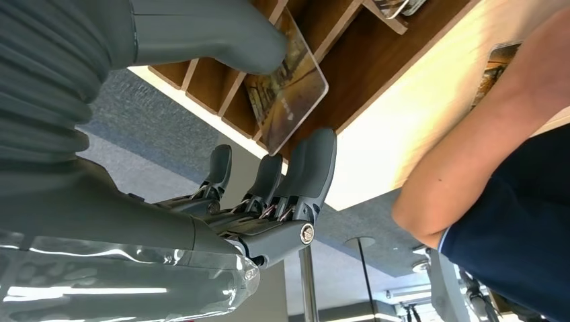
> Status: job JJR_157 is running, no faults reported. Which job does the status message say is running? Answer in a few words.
JJR_157
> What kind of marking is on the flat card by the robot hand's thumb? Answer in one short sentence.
It has a printed picture in yellow and brown tones.
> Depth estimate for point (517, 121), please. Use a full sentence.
The distance between the lens and point (517, 121) is 10.9 inches.
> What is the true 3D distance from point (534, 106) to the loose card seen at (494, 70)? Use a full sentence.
Between point (534, 106) and the loose card seen at (494, 70), the distance is 1.9 inches.
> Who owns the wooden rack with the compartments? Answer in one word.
Unknown
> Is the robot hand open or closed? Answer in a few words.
Partly open
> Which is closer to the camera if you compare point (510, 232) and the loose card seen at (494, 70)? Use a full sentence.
Point (510, 232) and the loose card seen at (494, 70) differ in depth, and the closer of them is the loose card seen at (494, 70).
